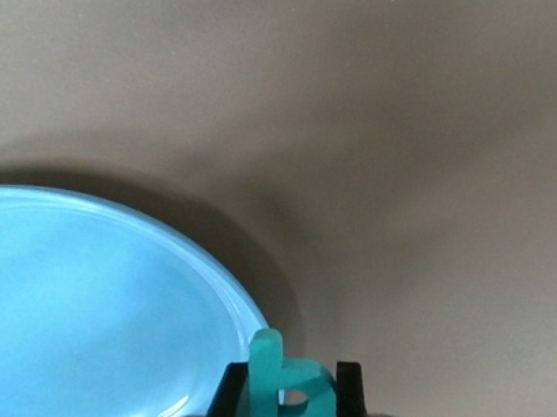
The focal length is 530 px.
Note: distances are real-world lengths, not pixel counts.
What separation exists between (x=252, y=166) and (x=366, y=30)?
69 millimetres

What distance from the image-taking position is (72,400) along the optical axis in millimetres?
269

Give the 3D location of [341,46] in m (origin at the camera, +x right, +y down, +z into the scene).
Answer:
(0.023, -0.059, 0.189)

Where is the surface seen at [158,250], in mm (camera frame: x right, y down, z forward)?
(-49, 17, 223)

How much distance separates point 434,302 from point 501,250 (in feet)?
0.129

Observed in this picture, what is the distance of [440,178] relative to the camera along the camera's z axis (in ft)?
0.696

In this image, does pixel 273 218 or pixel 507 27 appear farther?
pixel 273 218

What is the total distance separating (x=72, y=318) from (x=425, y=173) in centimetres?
16.8

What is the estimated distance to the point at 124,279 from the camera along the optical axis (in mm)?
233

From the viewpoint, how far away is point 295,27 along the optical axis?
0.613 feet

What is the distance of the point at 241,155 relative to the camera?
211 millimetres

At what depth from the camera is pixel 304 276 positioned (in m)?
0.237

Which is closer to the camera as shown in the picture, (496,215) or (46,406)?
(496,215)

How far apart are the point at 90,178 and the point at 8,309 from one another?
0.076 m

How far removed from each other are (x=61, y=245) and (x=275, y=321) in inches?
3.86

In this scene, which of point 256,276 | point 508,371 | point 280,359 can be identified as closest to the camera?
point 280,359

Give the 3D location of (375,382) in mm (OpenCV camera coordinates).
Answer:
(50, 88, 266)

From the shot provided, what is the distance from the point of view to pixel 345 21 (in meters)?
0.185

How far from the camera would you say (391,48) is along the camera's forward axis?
0.618 ft

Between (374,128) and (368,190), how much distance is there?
2.7cm

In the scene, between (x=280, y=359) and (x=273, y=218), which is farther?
(x=273, y=218)

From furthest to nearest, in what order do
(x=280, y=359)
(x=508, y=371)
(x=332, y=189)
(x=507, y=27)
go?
(x=508, y=371) > (x=332, y=189) > (x=507, y=27) > (x=280, y=359)

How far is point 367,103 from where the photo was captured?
7.82 inches
